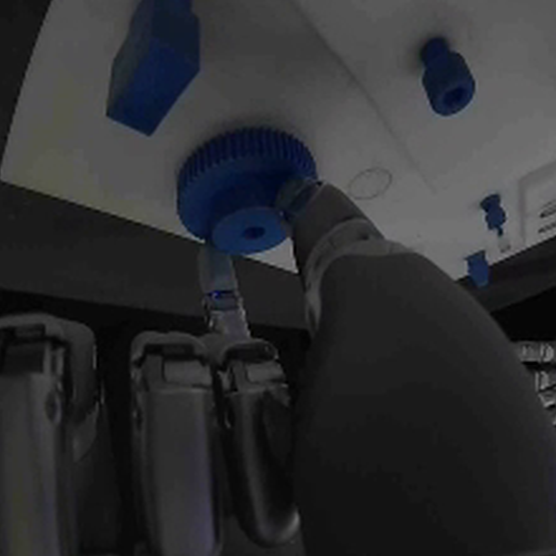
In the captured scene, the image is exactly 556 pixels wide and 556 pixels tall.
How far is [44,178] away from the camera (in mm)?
118

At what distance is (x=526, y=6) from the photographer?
68 millimetres

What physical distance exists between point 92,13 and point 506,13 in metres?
0.113

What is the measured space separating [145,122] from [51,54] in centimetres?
4.2

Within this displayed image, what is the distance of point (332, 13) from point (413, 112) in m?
0.049

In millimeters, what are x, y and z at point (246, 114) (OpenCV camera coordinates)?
(-12, -47, 117)

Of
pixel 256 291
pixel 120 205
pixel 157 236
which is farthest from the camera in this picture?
pixel 256 291

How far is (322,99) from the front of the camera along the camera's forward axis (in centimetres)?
11.5

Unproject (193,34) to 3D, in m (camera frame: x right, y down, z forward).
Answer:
(-0.019, -0.044, 0.068)

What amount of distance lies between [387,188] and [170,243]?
0.124m

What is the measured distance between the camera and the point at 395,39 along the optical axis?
0.080 meters

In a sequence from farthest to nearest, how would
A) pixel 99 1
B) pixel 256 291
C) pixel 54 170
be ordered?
pixel 256 291 > pixel 54 170 > pixel 99 1

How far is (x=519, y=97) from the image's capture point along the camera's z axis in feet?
0.328

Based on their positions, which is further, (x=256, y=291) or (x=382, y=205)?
(x=256, y=291)

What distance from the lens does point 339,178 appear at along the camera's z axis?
0.515 ft

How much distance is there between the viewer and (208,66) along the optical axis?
0.097 meters

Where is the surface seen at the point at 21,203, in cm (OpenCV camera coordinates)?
(-12.0, -2.9, 13.2)

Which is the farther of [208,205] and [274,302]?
[274,302]

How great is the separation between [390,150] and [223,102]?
0.077 m

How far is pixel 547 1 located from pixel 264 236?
0.410 ft

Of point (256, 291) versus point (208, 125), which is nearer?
point (208, 125)

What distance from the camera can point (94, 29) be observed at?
0.255 ft

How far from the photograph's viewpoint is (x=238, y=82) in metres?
0.104
